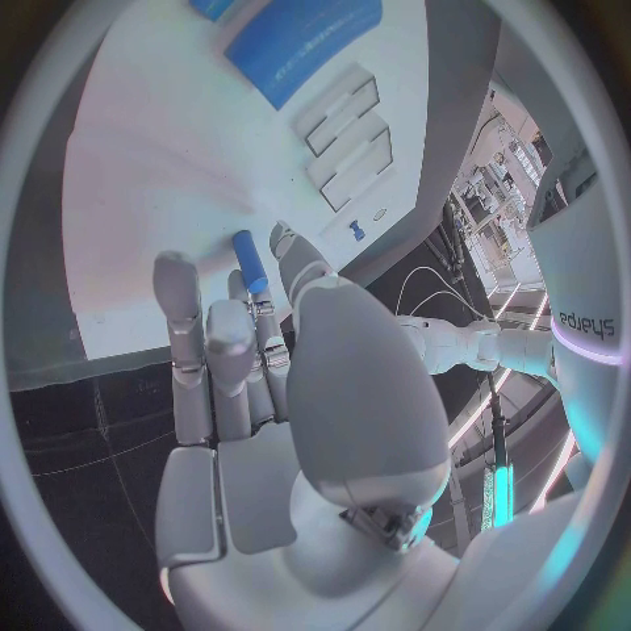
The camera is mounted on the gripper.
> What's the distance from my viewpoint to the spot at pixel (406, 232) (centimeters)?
39.7 centimeters.
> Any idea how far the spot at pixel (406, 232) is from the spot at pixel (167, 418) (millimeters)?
969 millimeters.
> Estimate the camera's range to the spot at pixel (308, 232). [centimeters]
18.9 centimeters.
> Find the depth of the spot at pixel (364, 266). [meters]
0.447 meters.
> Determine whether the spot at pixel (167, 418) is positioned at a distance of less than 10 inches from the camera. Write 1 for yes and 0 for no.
0
